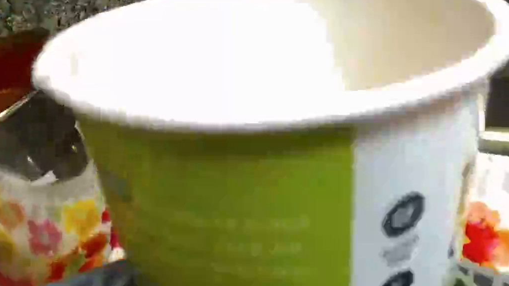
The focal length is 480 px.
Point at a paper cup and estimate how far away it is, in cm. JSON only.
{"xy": [282, 136], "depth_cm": 5.6}
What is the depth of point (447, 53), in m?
0.098
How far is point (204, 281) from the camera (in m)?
0.073
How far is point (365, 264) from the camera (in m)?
0.070
